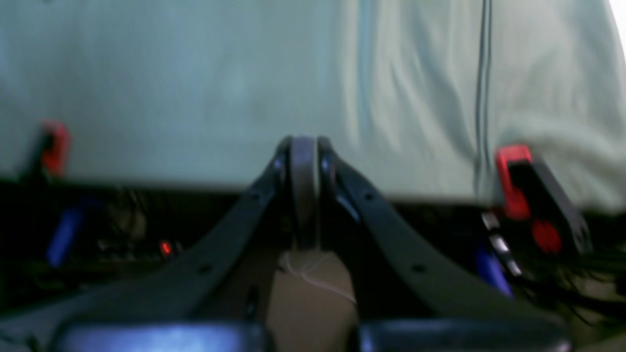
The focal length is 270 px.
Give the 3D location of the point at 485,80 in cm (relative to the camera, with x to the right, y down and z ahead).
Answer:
(16.3, -9.1, 25.2)

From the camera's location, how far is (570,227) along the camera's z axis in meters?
0.196

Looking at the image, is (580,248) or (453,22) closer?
(580,248)

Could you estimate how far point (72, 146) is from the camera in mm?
208

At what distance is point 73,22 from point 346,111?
0.240 m

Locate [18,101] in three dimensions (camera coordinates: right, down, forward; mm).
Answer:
(-235, -59, 209)

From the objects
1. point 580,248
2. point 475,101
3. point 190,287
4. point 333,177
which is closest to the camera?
point 190,287

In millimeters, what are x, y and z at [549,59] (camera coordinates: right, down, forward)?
(234, -116, 261)

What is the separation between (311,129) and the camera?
23.2 centimetres

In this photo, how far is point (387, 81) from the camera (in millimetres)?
244

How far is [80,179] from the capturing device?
0.206 meters

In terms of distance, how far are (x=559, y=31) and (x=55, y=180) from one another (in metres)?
0.474

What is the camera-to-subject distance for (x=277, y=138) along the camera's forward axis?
8.97 inches

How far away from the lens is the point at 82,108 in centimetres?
21.2

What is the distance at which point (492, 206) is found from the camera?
24.8 cm

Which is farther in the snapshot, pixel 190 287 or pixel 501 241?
pixel 501 241

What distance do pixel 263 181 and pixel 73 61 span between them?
0.238 metres

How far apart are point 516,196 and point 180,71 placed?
0.310 metres

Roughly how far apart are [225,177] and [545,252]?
271 millimetres

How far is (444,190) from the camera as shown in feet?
0.779

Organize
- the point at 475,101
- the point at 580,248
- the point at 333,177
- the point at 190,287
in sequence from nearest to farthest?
the point at 190,287 < the point at 333,177 < the point at 580,248 < the point at 475,101

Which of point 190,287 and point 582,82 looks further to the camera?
point 582,82

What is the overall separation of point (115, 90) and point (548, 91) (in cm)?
39.3
